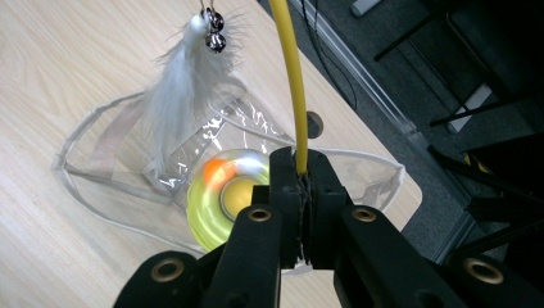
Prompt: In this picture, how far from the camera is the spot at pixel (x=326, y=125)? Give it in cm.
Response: 49.3 centimeters

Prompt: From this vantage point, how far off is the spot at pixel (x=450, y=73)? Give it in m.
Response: 1.421 meters

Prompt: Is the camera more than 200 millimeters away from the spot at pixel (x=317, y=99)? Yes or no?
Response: yes

